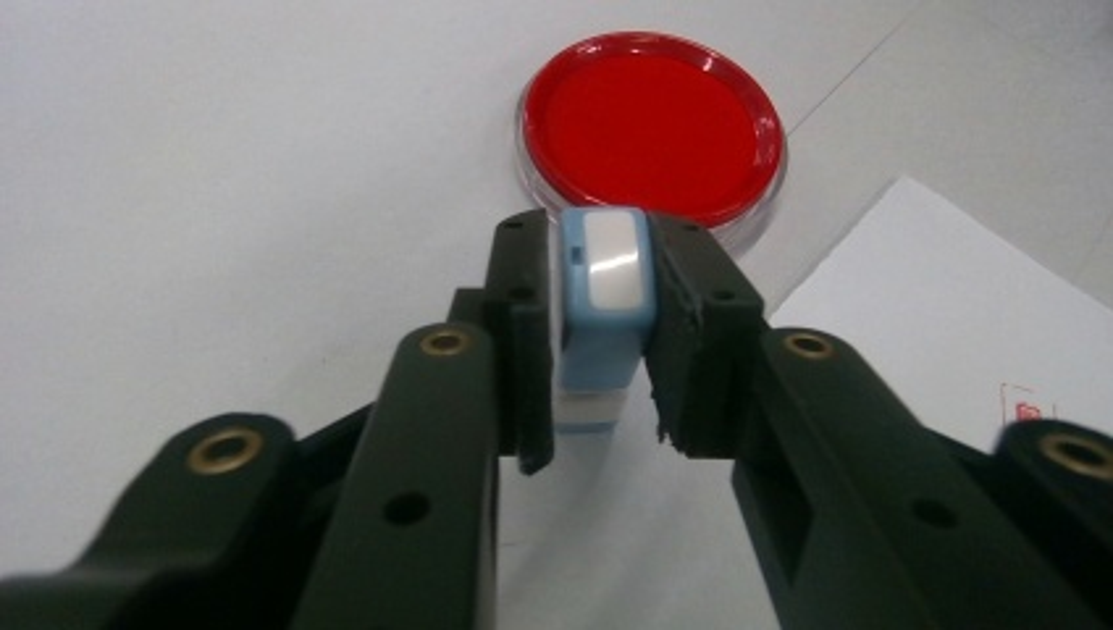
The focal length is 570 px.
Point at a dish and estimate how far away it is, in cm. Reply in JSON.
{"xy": [654, 124], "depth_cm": 16.6}
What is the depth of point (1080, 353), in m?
0.155
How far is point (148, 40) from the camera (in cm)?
18.4
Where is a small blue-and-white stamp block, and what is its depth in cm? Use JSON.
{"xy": [605, 297], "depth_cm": 9.6}
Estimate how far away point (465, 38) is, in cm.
19.6
